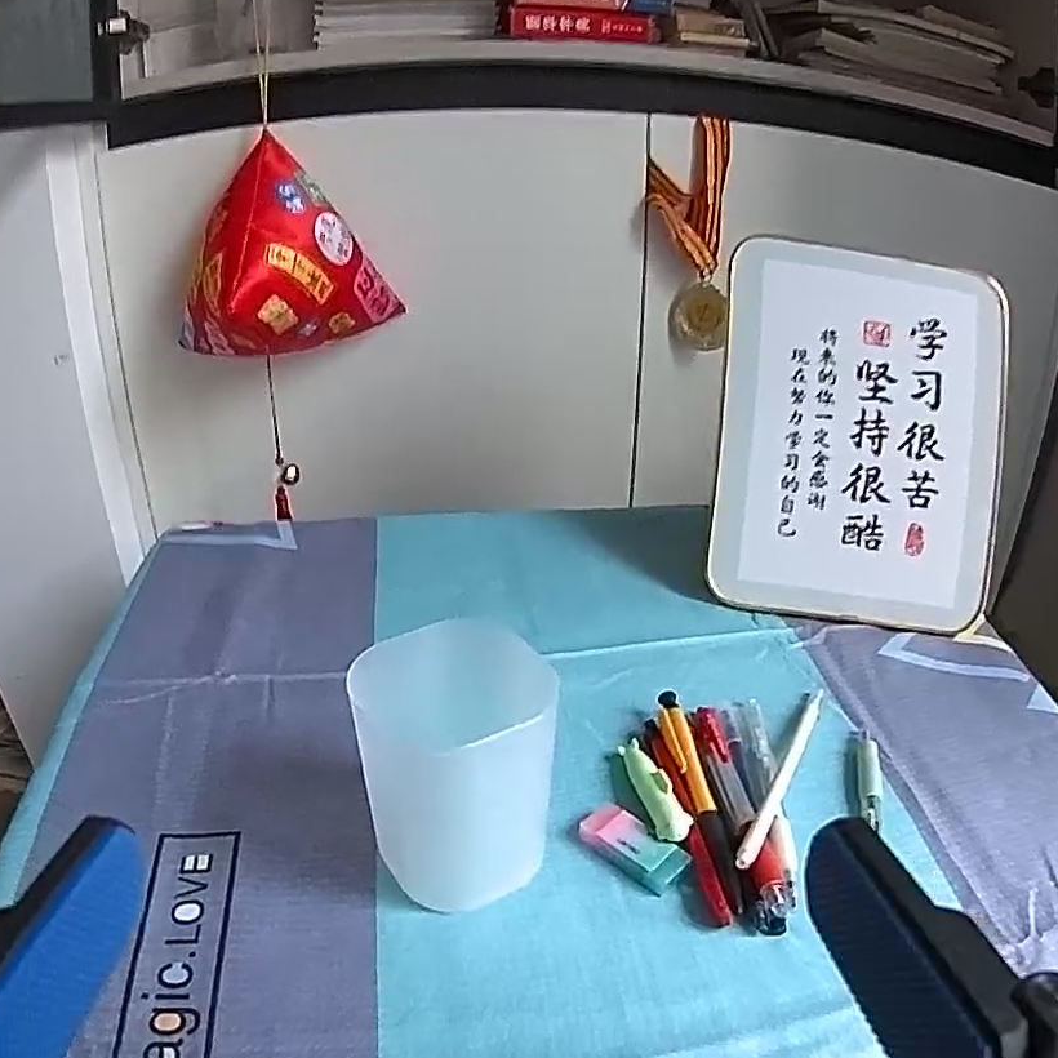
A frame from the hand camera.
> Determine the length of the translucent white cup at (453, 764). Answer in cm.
~11.5 cm
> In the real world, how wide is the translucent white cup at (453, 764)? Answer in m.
~0.069 m
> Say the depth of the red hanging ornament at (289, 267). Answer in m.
~0.556 m
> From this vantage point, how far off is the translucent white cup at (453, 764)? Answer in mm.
~254 mm
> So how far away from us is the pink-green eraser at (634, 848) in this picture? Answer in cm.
~31.5 cm
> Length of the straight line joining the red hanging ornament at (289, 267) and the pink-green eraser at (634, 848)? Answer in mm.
~481 mm
